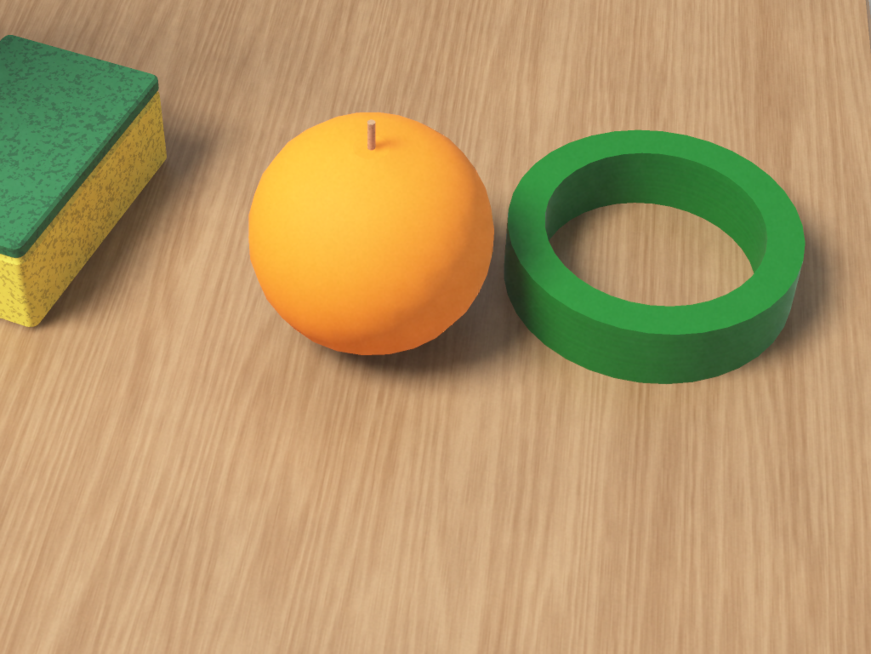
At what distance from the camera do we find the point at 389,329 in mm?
535

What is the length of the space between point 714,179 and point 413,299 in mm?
139

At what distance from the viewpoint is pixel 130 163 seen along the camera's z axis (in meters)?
0.606

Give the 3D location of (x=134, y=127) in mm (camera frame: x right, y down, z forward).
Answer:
(-106, -70, 601)

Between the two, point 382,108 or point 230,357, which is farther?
point 382,108

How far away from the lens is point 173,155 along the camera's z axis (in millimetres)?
638

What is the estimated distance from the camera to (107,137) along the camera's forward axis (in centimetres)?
58.5

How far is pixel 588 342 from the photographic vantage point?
56.1 cm

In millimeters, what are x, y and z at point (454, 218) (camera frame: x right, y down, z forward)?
(6, -34, 530)

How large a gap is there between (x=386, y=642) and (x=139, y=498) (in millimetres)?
92

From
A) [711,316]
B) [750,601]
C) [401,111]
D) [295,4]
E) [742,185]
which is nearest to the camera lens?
[750,601]

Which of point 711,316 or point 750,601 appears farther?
point 711,316

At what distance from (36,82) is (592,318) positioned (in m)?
0.215

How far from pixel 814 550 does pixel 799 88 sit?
226 mm

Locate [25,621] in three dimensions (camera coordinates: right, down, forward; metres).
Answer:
(-0.119, 0.085, 0.496)

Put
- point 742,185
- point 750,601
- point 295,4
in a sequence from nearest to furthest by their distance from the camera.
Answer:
point 750,601 → point 742,185 → point 295,4

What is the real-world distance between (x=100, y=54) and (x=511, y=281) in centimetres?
20.7

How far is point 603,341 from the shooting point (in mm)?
558

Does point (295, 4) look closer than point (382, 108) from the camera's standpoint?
No

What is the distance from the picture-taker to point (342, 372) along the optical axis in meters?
0.566

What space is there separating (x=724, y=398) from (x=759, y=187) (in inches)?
3.27

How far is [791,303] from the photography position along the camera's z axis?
58.5 cm

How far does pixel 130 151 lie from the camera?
1.979 ft
